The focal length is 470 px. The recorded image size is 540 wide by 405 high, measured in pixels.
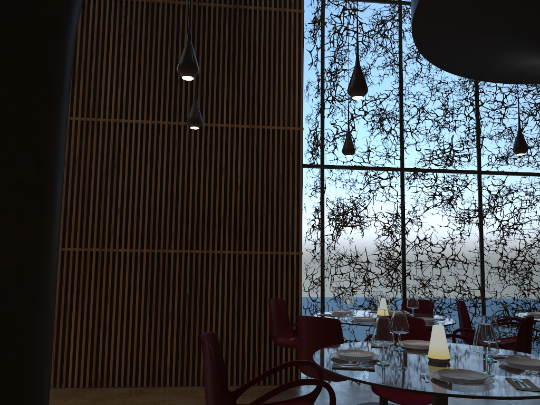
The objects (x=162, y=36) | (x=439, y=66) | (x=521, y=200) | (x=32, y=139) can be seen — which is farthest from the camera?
(x=521, y=200)

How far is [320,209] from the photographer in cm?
717

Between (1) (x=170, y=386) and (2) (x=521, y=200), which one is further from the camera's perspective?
(2) (x=521, y=200)

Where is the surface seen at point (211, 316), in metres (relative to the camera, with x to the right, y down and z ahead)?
(-0.86, 1.49, 6.83)

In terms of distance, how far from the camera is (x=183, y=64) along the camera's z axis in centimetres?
392

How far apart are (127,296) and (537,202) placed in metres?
6.75

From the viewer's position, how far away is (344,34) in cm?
796

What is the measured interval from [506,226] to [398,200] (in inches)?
72.3

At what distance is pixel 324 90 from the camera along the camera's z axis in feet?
25.3

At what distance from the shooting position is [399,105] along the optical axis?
24.6ft

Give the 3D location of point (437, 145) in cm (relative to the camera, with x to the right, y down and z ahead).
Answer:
(271, -112, 758)

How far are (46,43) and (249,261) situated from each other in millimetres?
5656

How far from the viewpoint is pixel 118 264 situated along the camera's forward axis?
6.77 meters

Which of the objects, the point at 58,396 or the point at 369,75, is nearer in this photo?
the point at 58,396

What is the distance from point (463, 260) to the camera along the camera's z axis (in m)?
7.76

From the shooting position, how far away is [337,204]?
24.2ft

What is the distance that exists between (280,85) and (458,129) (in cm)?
319

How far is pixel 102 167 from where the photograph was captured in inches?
271

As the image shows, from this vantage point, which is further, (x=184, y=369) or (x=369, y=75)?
(x=369, y=75)

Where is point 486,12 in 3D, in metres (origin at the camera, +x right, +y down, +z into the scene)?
(2.01, -1.88, 4.34)

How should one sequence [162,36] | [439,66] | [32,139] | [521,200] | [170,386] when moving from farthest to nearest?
[521,200], [162,36], [170,386], [439,66], [32,139]

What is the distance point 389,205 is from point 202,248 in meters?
3.14

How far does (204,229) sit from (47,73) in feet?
18.0
